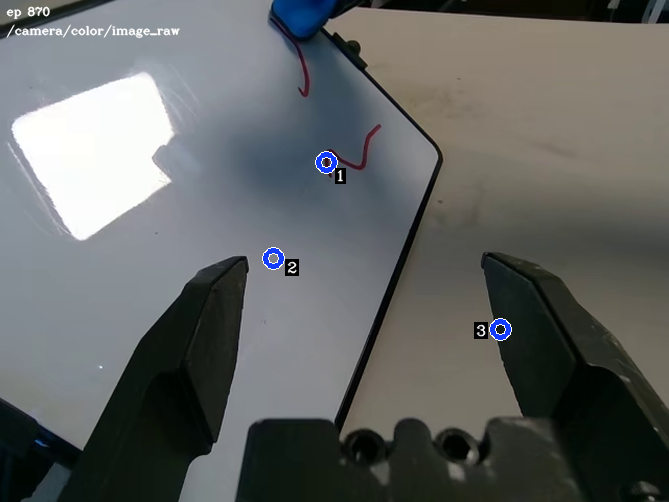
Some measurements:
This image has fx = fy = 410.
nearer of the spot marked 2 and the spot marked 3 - The spot marked 3.
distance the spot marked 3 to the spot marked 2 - 11cm.
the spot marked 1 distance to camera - 24cm.
